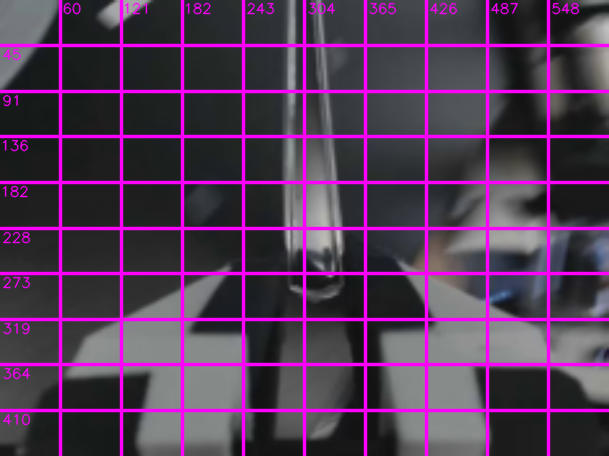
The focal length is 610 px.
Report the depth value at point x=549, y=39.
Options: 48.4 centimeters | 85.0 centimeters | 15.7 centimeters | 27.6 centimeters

85.0 centimeters

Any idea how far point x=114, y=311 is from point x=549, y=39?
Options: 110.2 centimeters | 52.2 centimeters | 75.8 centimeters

75.8 centimeters

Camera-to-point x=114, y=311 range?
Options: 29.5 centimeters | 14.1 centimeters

29.5 centimeters

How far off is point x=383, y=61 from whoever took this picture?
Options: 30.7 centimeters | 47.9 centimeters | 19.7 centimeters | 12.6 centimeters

47.9 centimeters

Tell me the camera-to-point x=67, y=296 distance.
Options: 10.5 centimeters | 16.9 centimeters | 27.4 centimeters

27.4 centimeters

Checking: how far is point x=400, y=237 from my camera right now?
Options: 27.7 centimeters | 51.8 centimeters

51.8 centimeters

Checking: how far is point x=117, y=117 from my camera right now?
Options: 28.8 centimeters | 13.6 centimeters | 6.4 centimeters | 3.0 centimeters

28.8 centimeters

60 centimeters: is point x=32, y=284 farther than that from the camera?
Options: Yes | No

No

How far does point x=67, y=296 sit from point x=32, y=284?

1.7 centimeters

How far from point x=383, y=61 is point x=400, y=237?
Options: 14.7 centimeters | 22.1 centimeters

14.7 centimeters

